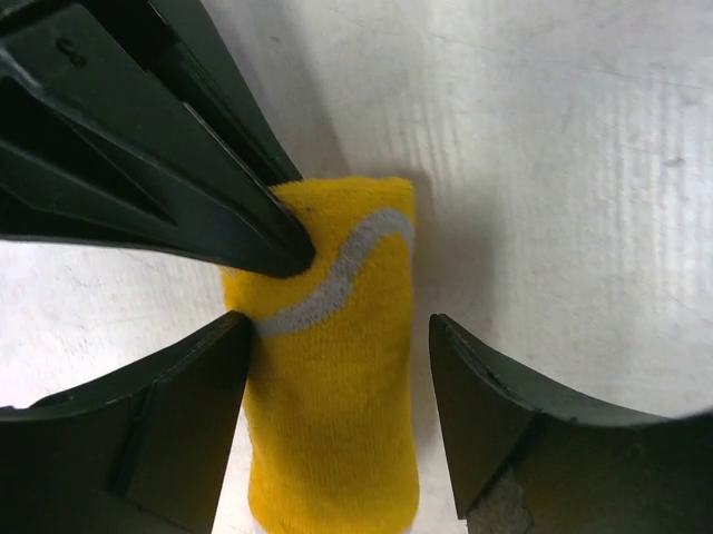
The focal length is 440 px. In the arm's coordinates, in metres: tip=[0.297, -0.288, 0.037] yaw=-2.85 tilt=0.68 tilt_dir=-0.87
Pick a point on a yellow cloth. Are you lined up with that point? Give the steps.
Yellow cloth: at (328, 399)
Where the gripper would land, going straight down: (339, 322)
Gap right in the image ≈ 0.005 m (as if seen from straight overhead; perspective puts the point's pixel left of the landing spot)
Gap up in the image ≈ -0.016 m
Image right, in the arm's axes = (cos(yaw), sin(yaw)) = (cos(-2.85), sin(-2.85)) = (-0.958, -0.287)
Image up, in the arm's axes = (-sin(yaw), cos(yaw)) = (0.287, -0.958)
Move = gap right * image right + gap up * image up = 0.005 * (-0.958, -0.287) + (-0.016) * (0.287, -0.958) = (-0.009, 0.014) m
Target = tip + move = (0.297, -0.288) + (-0.009, 0.014) = (0.288, -0.274) m
Distance to move = sqrt((-0.009)^2 + 0.014^2) = 0.017 m
Lined up (within 0.02 m)? 0.017 < 0.02, so yes
